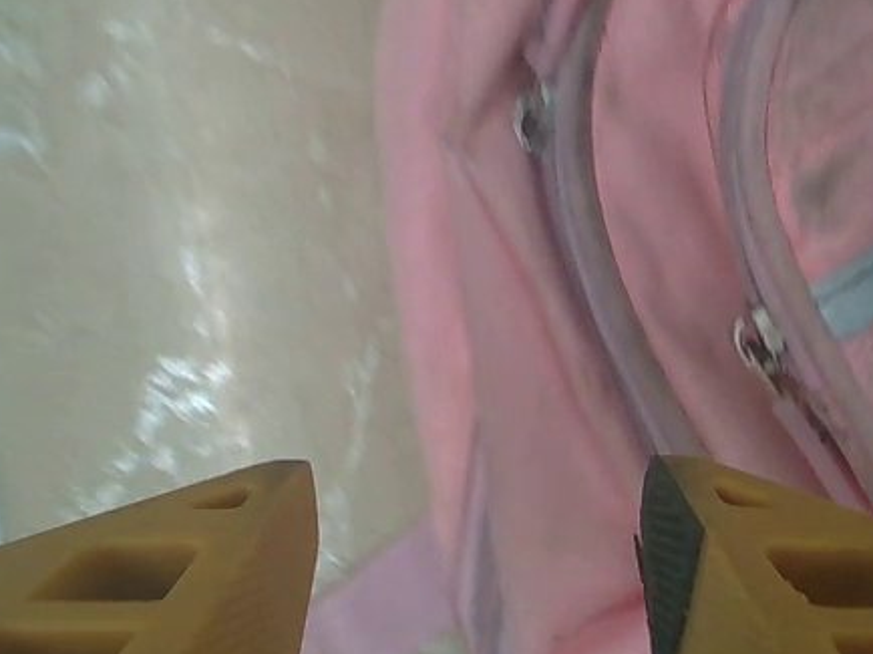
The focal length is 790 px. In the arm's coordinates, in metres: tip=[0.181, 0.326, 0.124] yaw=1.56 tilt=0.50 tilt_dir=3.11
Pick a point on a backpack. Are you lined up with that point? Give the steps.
Backpack: pixel (855, 292)
Spot straight below the gripper: (488, 371)
Offset right in the picture ≈ 0.066 m
Offset up in the picture ≈ 0.023 m
Picture right, in the arm's axes = (cos(yaw), sin(yaw)) = (cos(1.56), sin(1.56)) = (0.011, 1.000)
Picture up, in the arm's axes = (-sin(yaw), cos(yaw)) = (-1.000, 0.011)
Move = offset right × picture right + offset up × picture up = 0.066 × (0.011, 1.000) + 0.023 × (-1.000, 0.011) = (-0.022, 0.066) m
New position = tip + move = (0.181, 0.326) + (-0.022, 0.066) = (0.159, 0.392) m
Distance to move = √((-0.022)² + 0.066²) = 0.070 m
Lined up (within 0.02 m)? 0.070 ≥ 0.02, so no
